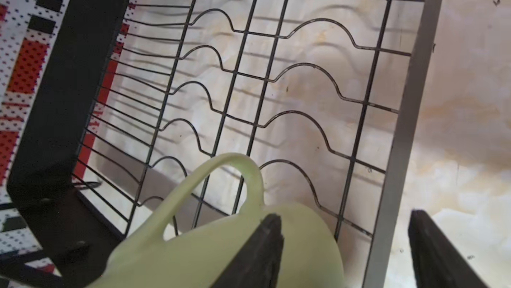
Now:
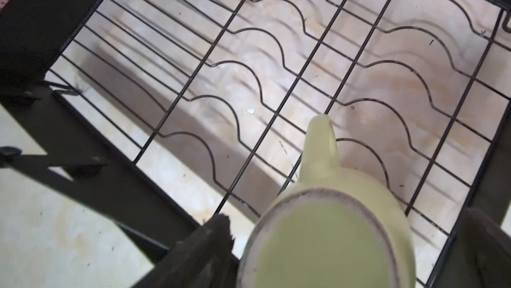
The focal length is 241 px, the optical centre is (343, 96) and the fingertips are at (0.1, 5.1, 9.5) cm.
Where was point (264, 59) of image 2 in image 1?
[205, 104]
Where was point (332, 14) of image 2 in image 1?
[240, 42]
